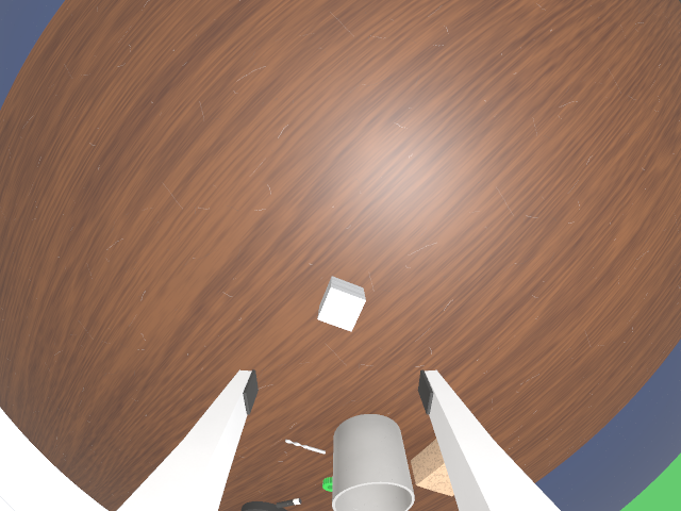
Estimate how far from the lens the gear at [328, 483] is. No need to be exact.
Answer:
39 centimeters
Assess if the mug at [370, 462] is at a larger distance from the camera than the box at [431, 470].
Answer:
nope
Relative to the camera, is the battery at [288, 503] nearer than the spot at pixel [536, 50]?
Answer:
nope
